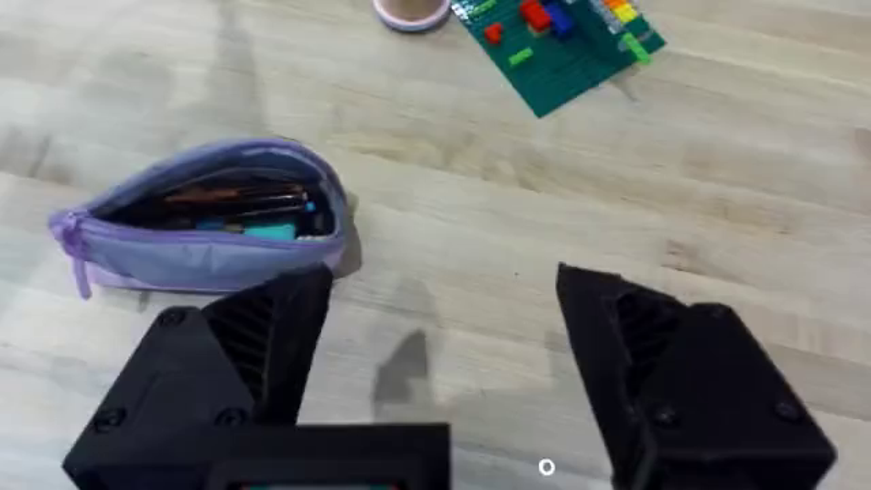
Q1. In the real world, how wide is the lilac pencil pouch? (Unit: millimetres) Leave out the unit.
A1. 104

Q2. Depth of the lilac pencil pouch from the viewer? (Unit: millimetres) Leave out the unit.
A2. 344

